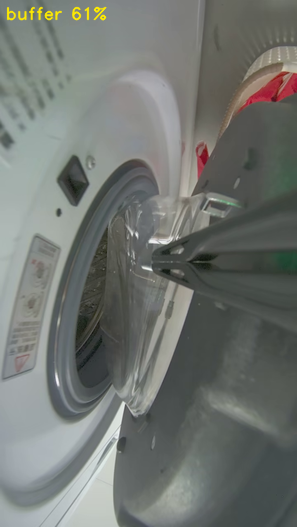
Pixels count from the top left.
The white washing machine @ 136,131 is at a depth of 19.9 cm.
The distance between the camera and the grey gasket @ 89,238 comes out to 16.4 cm.
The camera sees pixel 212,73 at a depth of 42.5 cm.
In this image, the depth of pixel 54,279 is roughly 13.5 cm.
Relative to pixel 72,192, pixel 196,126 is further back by 34.7 cm.
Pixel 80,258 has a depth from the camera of 15.9 cm.
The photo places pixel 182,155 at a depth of 40.2 cm.
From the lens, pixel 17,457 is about 13.1 cm away.
